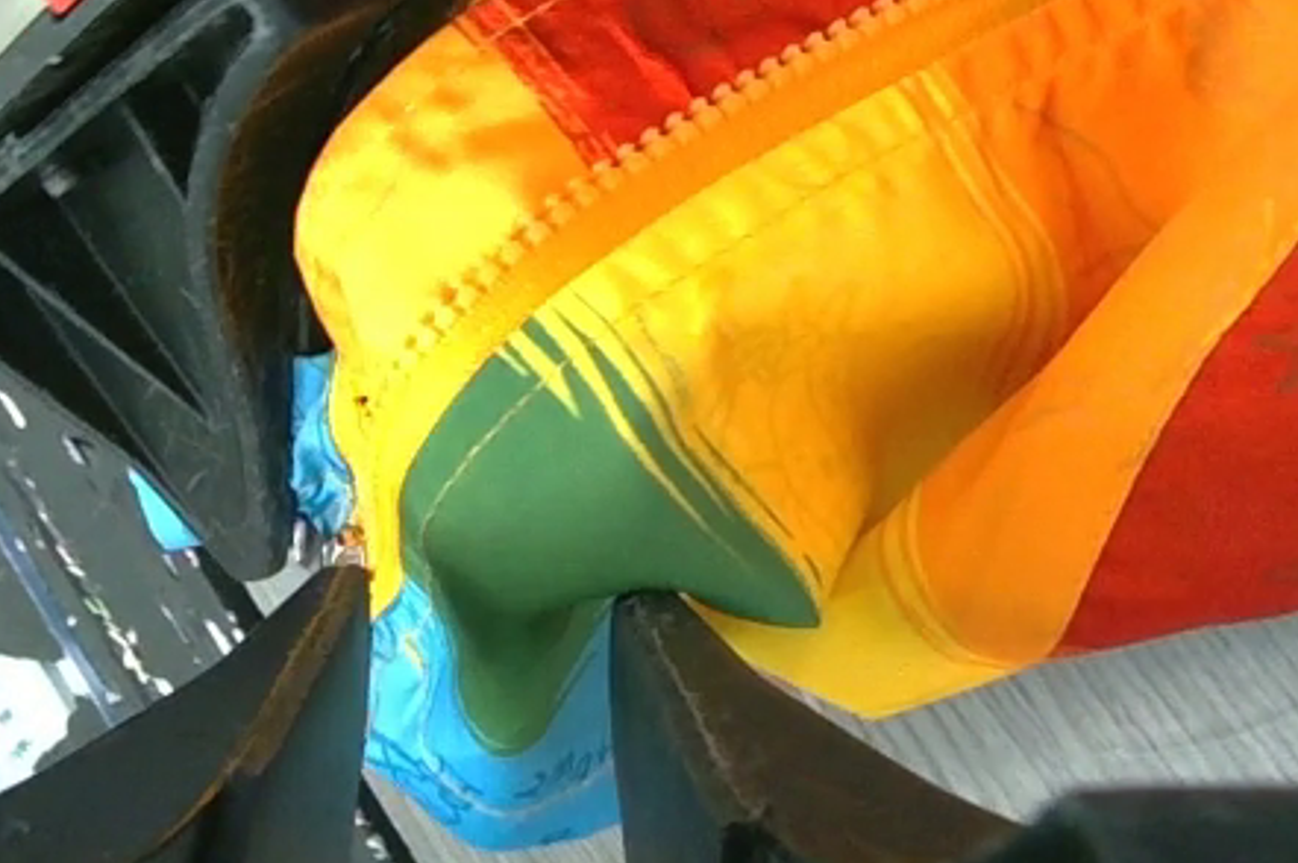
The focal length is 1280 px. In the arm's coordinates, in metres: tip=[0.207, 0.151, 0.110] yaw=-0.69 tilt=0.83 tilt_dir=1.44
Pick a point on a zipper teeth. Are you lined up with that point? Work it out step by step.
Zipper teeth: pixel (776, 68)
Going straight down, the gripper lands at: (482, 597)
Offset right in the image ~ 0.027 m
Offset up in the image ~ 0.060 m
Image right, in the arm's axes = (cos(yaw), sin(yaw)) = (cos(-0.69), sin(-0.69)) = (0.771, -0.637)
Image up, in the arm's axes = (-sin(yaw), cos(yaw)) = (0.637, 0.771)
Move = offset right * image right + offset up * image up = 0.027 * (0.771, -0.637) + 0.060 * (0.637, 0.771) = (0.059, 0.029) m
Target = tip + move = (0.207, 0.151) + (0.059, 0.029) = (0.266, 0.180) m
Length of the move = sqrt(0.059**2 + 0.029**2) = 0.066 m
Lined up (within 0.02 m)? 0.066 >= 0.02, so no
